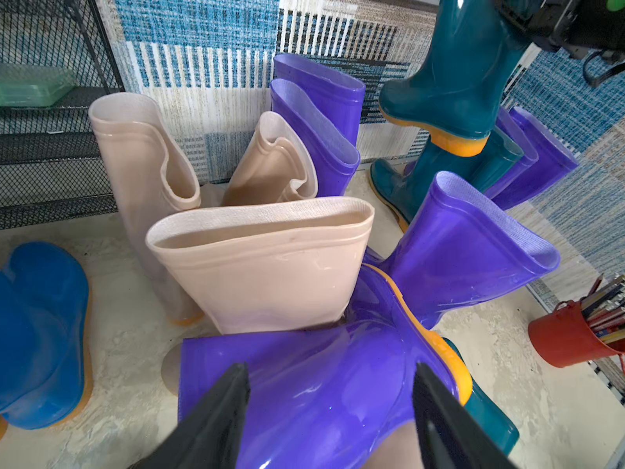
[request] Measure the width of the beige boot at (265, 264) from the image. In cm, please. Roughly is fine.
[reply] About 15 centimetres across.
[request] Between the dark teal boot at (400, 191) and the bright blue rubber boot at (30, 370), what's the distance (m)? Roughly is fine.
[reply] Roughly 0.62 metres in a straight line.
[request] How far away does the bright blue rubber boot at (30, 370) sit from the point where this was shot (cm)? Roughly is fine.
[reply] That's 23 centimetres.
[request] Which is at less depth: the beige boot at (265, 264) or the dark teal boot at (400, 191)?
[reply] The beige boot, I think.
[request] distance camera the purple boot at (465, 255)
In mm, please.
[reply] Approximately 337 millimetres.
